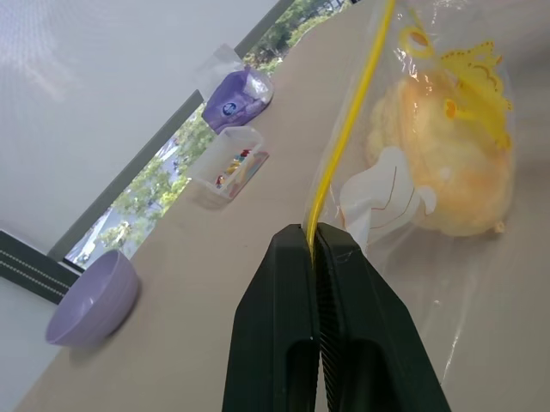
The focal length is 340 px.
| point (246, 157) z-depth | 17in |
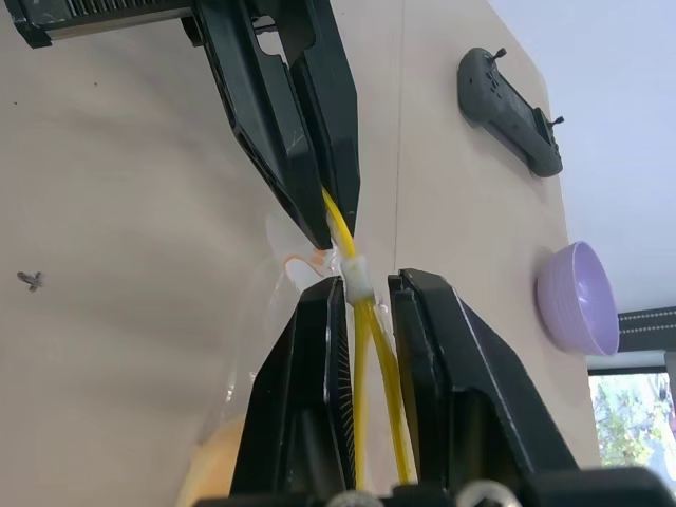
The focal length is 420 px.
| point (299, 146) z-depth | 4in |
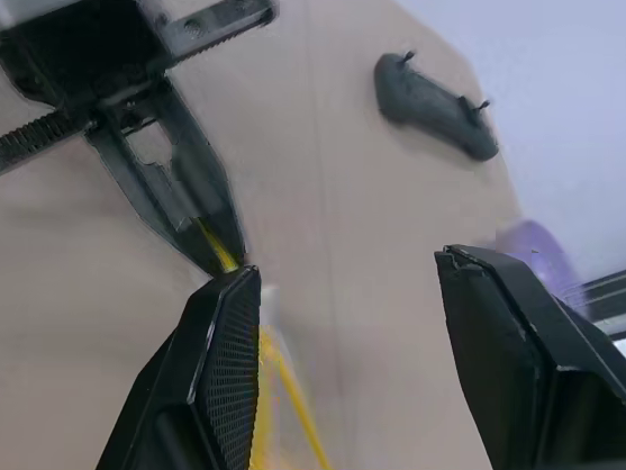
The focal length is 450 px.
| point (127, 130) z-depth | 6in |
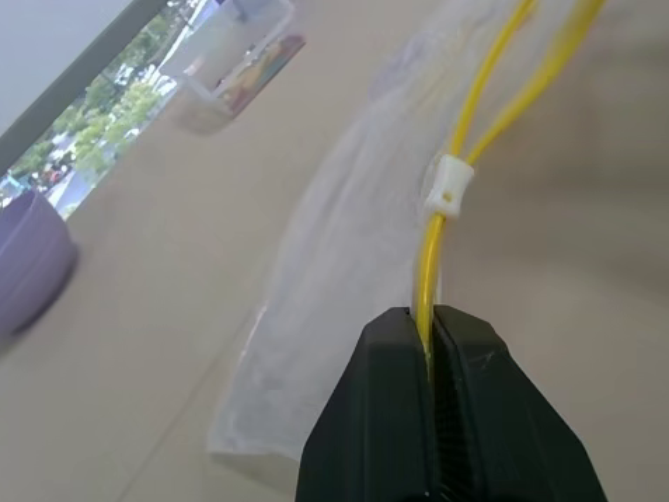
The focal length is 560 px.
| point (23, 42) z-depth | 25in |
